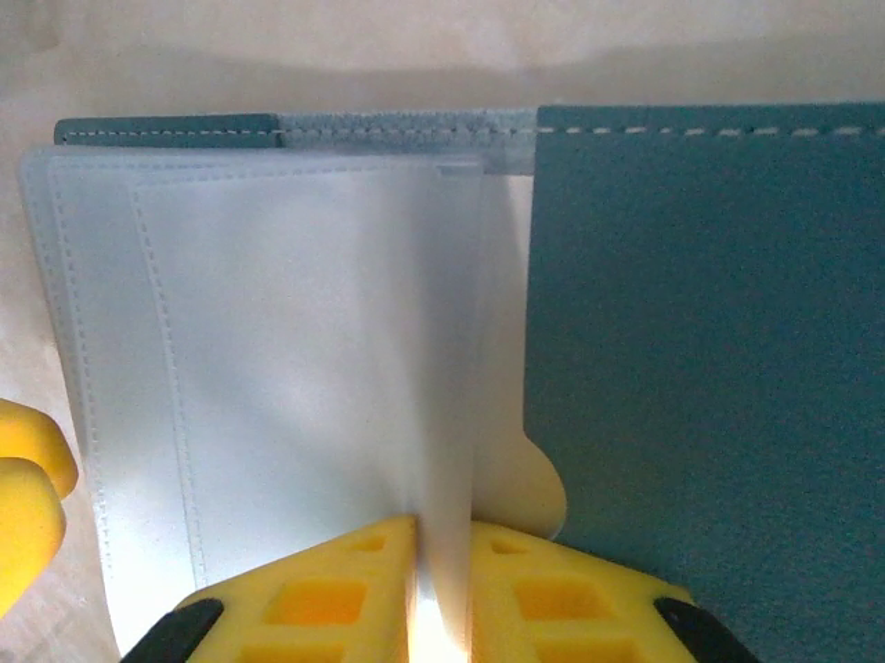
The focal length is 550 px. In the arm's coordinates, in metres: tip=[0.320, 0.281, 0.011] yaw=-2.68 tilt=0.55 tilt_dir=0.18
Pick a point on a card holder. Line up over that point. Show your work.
Card holder: at (692, 346)
Spot straight below the gripper: (446, 542)
Gap right in the picture ≈ 0.034 m
Gap up in the picture ≈ 0.041 m
Picture right, in the arm's axes = (cos(yaw), sin(yaw)) = (cos(-2.68), sin(-2.68)) = (-0.895, -0.445)
Picture up, in the arm's axes = (-sin(yaw), cos(yaw)) = (0.445, -0.895)
Move = gap right · picture right + gap up · picture up = 0.034 · (-0.895, -0.445) + 0.041 · (0.445, -0.895) = (-0.012, -0.052) m
Target = tip + move = (0.320, 0.281) + (-0.012, -0.052) = (0.308, 0.229) m
Length of the move = √((-0.012)² + (-0.052)²) = 0.053 m
Lined up before moving (within 0.02 m)? 0.053 ≥ 0.02, so no
